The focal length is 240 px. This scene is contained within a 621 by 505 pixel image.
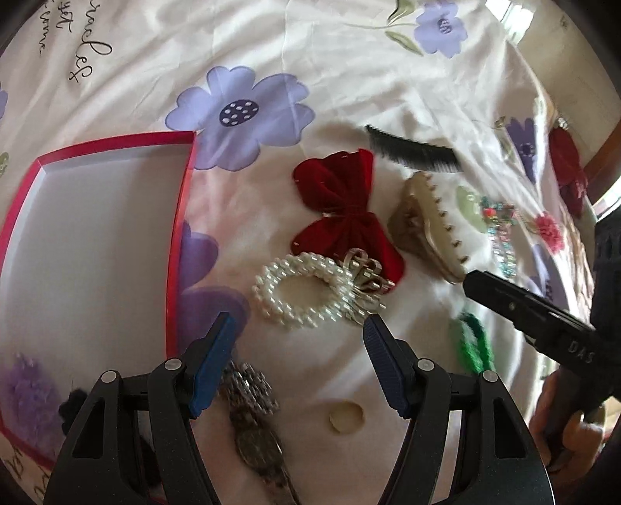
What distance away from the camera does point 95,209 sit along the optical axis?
15.0cm

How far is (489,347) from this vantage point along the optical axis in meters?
0.146

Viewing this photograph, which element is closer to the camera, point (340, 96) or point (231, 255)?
point (231, 255)

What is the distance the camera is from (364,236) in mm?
170

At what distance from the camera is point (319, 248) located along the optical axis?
16.9 centimetres

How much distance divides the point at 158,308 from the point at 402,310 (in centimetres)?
17.2

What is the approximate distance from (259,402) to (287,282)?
8.2 cm

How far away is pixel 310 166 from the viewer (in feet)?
0.645

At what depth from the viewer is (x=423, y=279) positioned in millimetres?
178

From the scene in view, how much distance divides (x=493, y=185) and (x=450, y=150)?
92mm

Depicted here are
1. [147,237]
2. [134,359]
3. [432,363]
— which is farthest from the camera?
[147,237]

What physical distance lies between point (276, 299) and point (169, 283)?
0.223ft

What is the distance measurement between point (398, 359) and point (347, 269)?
84 millimetres

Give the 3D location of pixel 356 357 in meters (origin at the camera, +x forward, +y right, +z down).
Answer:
(0.144, 0.037, 0.067)

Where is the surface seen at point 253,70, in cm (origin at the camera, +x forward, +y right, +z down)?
(23.1, -5.8, -23.2)

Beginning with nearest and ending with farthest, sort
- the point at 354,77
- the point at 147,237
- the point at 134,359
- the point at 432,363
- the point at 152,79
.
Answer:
the point at 432,363, the point at 134,359, the point at 147,237, the point at 152,79, the point at 354,77

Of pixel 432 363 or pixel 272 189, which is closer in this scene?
pixel 432 363

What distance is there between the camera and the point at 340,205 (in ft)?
0.602

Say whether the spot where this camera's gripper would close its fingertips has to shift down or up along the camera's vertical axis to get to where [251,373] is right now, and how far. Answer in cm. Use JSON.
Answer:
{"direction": "down", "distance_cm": 3.9}

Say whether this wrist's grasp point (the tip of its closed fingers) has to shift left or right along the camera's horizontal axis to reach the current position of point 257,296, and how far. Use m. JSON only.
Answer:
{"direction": "left", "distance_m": 0.026}

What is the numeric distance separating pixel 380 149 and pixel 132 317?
26.8 cm

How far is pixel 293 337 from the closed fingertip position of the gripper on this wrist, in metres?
0.024

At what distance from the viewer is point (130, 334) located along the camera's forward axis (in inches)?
4.92

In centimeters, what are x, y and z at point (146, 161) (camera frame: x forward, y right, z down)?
(17.9, -14.4, -8.8)

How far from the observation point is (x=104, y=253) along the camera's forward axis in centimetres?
14.1

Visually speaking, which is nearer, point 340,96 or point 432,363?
point 432,363

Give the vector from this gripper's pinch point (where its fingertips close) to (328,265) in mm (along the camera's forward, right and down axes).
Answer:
(27, 19, -29)
